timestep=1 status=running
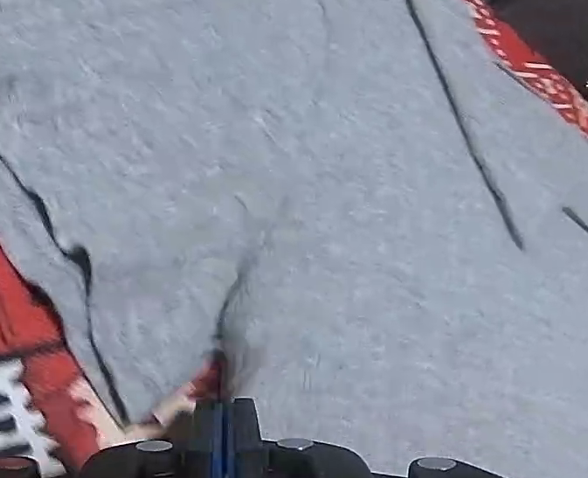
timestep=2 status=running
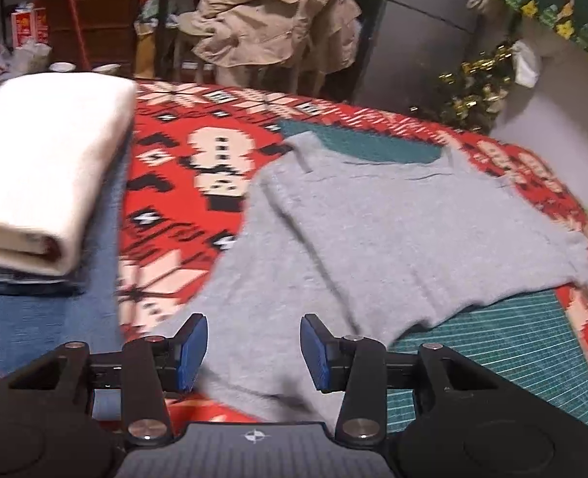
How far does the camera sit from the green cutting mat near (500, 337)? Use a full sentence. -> The depth of the green cutting mat near (500, 337) is 27.6 cm.
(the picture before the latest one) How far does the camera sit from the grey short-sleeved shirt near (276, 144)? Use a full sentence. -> The camera is separated from the grey short-sleeved shirt near (276, 144) by 23.0 cm.
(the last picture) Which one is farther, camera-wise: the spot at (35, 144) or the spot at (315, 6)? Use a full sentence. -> Between the spot at (35, 144) and the spot at (315, 6), the object deeper in the scene is the spot at (315, 6).
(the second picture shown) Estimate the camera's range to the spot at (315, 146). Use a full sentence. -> The estimated depth of the spot at (315, 146) from the camera is 37.8 cm.
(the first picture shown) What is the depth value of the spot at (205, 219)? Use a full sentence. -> The estimated depth of the spot at (205, 219) from the camera is 19.6 cm.
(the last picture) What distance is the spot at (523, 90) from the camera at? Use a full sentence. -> The spot at (523, 90) appears at a camera distance of 127.7 cm.
